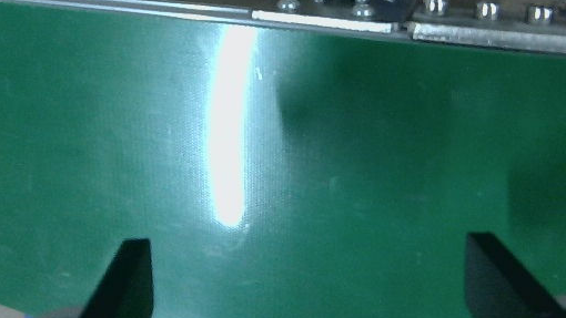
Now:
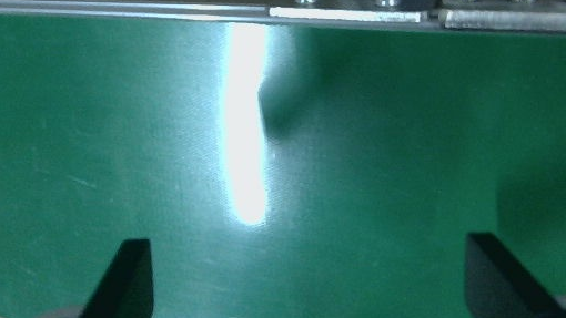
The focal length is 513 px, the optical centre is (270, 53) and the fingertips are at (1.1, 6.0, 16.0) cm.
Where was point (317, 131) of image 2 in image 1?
[298, 131]
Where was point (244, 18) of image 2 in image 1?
[229, 19]
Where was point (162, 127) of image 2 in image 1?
[149, 122]
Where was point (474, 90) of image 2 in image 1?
[443, 98]
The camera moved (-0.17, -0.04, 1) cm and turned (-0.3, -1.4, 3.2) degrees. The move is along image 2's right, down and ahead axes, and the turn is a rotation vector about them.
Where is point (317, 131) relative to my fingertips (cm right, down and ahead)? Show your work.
In image 1: (298, 131)
Lens distortion: small
With the camera's turn undone = (298, 131) rotated by (0.3, 1.4, -3.2) degrees = (315, 126)
Parallax in y = 126 - 131 = -5 px, too small to triangulate
Depth by eye: about 16.3 cm
Right of the camera = (x - centre x) * depth / focal length = (317 - 270) * 16.3 / 513 = 1.5 cm
Down from the camera = (y - centre y) * depth / focal length = (131 - 53) * 16.3 / 513 = 2.5 cm
Offset = (right, down, depth) - fingertips = (1.5, 2.5, 16.3) - (1.1, 6.0, 16.0) = (0.4, -3.5, 0.3) cm
Would closing now pinch that exact spot? no
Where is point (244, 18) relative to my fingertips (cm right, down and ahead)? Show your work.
In image 1: (229, 19)
Lens distortion: small
With the camera's turn undone = (229, 19) rotated by (0.3, 1.4, -3.2) degrees = (240, 18)
Parallax in x = 240 - 244 = -4 px, too small to triangulate
Depth by eye: about 16.2 cm
Right of the camera = (x - centre x) * depth / focal length = (244 - 270) * 16.2 / 513 = -0.8 cm
Down from the camera = (y - centre y) * depth / focal length = (18 - 53) * 16.2 / 513 = -1.1 cm
Offset = (right, down, depth) - fingertips = (-0.8, -1.1, 16.2) - (1.1, 6.0, 16.0) = (-1.9, -7.1, 0.2) cm
Would closing now pinch that exact spot? no
